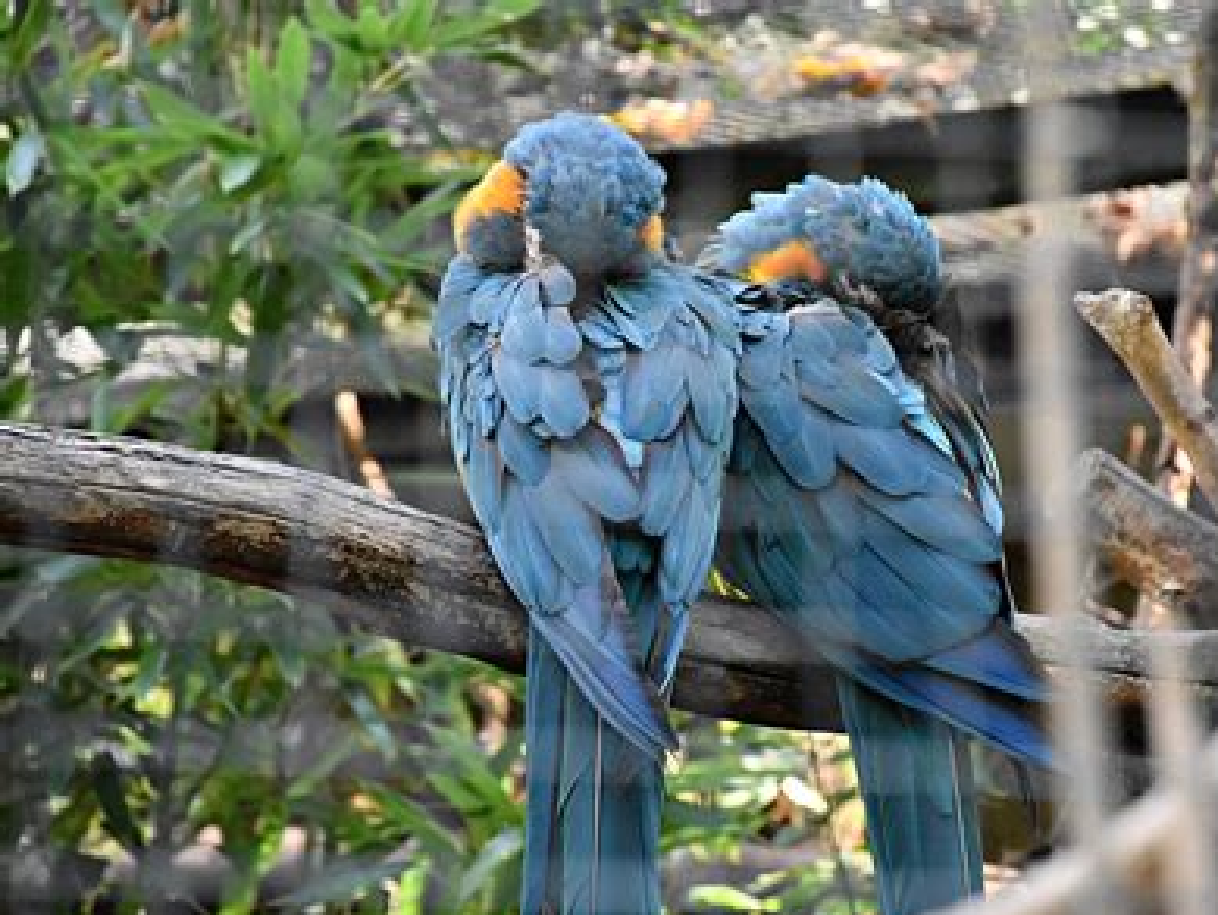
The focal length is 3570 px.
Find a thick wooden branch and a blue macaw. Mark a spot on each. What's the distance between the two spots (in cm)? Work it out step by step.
Thick wooden branch: pixel (1172, 396), depth: about 273.0 cm
Blue macaw: pixel (878, 515), depth: about 256.1 cm
Gap in the image plane: about 24.8 cm
Depth gap = 273.0 - 256.1 = 16.9 cm
Straight-line distance = sqrt(gap in the image plane^2 + depth gap^2) = sqrt(24.8^2 + 16.9^2) = 30.0 cm
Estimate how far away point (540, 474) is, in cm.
247.1
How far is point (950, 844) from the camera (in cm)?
248.2
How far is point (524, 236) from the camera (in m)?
2.683
